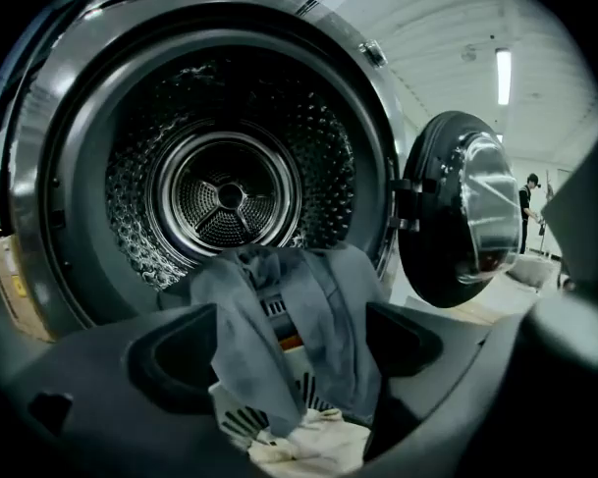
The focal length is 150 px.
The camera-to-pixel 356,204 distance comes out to 10.9 inches.
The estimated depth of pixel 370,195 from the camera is 9.6 inches.
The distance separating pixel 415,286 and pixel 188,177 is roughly 28.5 inches.
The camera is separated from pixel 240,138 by 18.2 inches.
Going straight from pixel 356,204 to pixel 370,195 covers 1.4 inches.
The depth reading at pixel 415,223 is 8.5 inches.
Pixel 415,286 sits 10.0 inches from the camera.
